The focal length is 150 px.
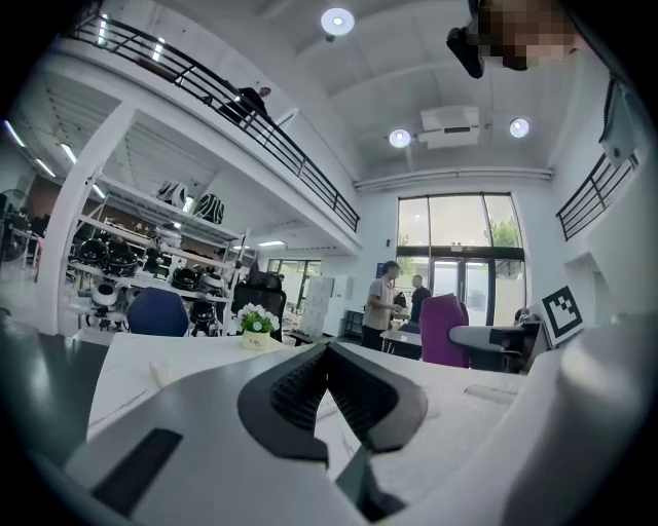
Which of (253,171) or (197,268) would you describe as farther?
(197,268)

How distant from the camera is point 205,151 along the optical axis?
130.8 cm

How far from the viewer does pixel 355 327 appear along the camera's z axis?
3830 millimetres

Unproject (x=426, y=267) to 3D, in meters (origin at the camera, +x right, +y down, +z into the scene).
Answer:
(2.584, 0.079, 3.651)

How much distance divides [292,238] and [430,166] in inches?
184.76

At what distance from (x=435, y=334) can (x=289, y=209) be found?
263.8 cm

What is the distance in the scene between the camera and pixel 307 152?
10.026 feet

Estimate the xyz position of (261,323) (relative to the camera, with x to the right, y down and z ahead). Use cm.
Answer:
(-26.8, 24.1, 59.1)

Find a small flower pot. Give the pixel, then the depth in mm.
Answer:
(256, 325), 565 mm

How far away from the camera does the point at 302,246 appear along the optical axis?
5.21 meters

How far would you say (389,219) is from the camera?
167.33 inches

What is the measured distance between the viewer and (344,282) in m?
4.12

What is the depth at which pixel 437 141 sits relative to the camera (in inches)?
109.22

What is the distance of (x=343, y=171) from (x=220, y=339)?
194.67 inches

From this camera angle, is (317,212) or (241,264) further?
(317,212)

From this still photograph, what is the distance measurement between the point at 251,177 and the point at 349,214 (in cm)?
301.2

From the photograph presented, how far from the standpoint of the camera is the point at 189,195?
2215 mm

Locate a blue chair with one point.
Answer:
(156,310)

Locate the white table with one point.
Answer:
(134, 360)
